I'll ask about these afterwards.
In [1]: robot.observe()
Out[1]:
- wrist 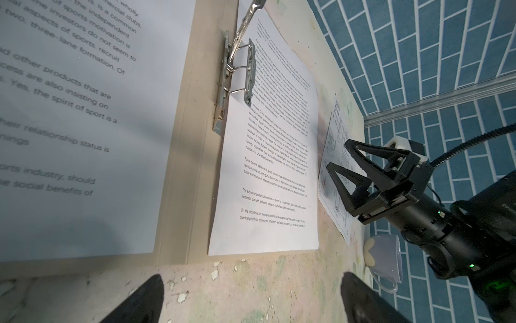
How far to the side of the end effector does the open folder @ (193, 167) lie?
5 cm to the left
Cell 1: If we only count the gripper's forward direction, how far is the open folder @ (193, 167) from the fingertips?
Approx. 8 cm
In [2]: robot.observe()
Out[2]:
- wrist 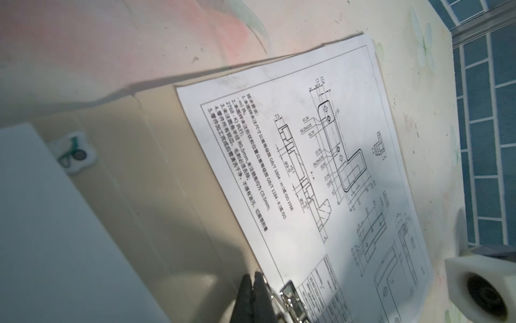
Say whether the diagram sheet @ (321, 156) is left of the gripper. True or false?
False
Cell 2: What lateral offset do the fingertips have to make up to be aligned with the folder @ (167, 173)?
4 cm to the left
